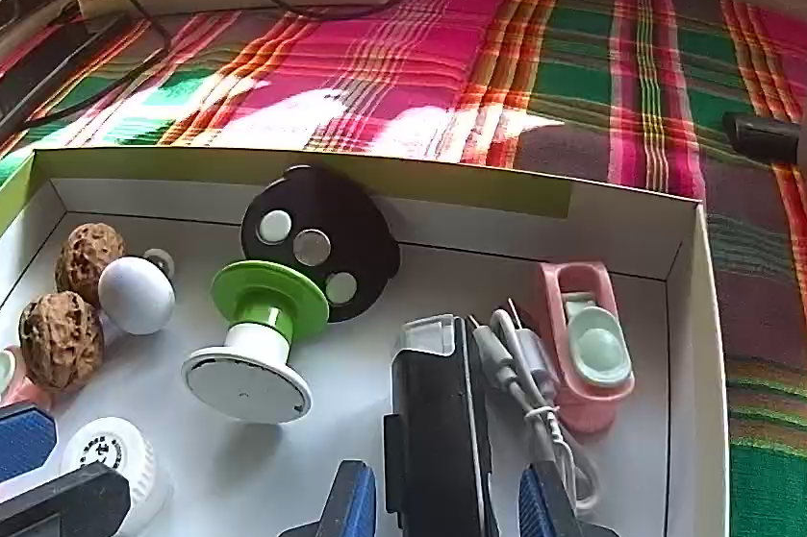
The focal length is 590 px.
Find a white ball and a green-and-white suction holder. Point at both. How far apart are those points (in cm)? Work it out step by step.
White ball: at (133, 287), depth ≈ 15.8 cm
Green-and-white suction holder: at (271, 305), depth ≈ 14.9 cm
Gap across the image ≈ 4.8 cm
Depth gap = 15.8 − 14.9 = 0.9 cm
Distance = √(gap across the image² + depth gap²) = √(4.8² + 0.9²) = 4.9 cm
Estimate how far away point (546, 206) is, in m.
0.17
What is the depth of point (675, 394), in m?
0.16
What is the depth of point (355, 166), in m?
0.17
